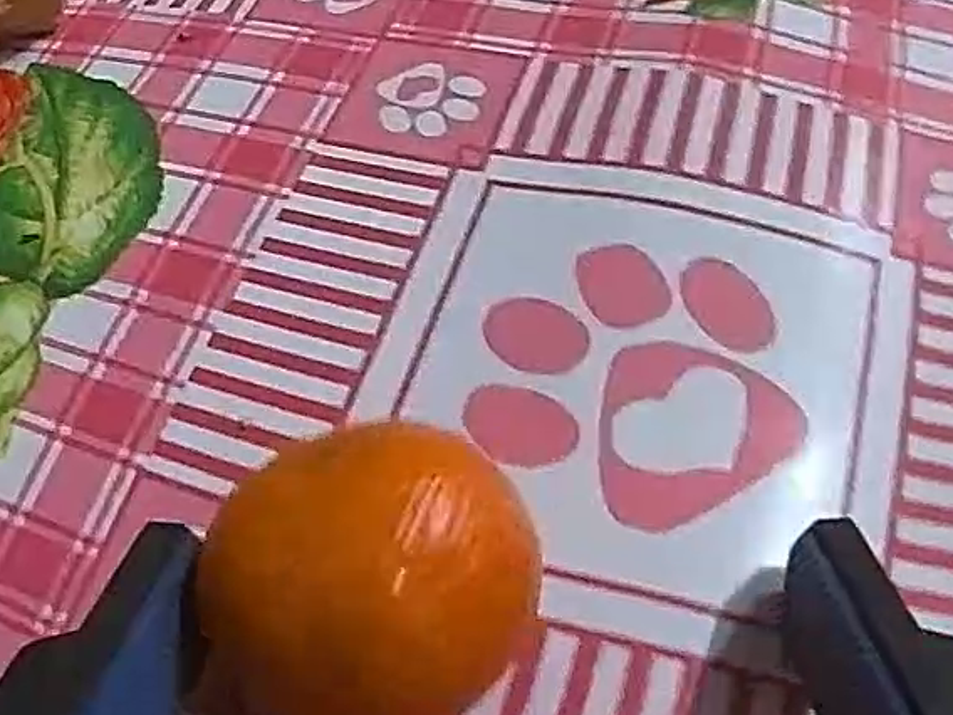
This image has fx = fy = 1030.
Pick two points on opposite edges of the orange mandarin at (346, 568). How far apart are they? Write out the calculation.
Actual size ~ 3.4 cm
Edge pixels: (254, 472), (475, 702)
Size in the image = sqrt((475 - 254)**2 + (702 - 472)**2) = 319 px
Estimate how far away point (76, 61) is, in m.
0.195
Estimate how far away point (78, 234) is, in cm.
16.6
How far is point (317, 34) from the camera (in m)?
0.193
